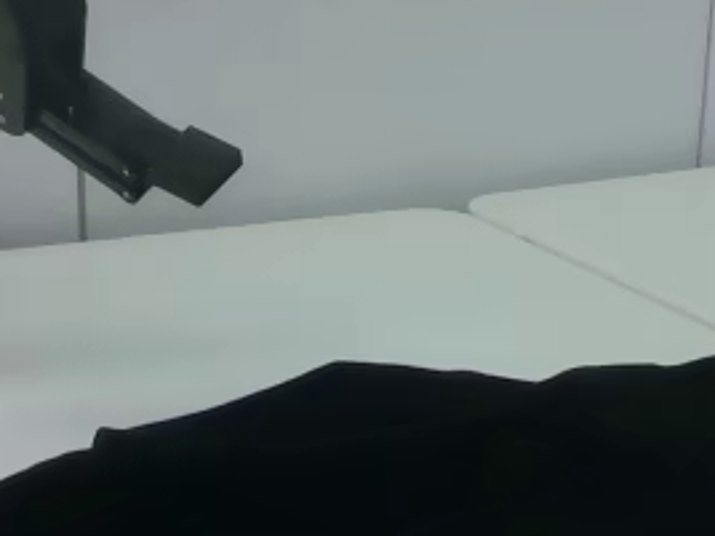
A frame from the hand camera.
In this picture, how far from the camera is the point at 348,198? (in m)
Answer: ~0.911 m
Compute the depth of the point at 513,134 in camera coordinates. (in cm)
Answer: ~94.5 cm
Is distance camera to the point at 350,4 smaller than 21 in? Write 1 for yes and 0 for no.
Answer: 0
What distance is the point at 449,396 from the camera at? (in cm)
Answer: ~60.7 cm
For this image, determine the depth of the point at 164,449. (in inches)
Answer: ~21.4 in
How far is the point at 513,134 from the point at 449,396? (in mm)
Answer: ~365 mm
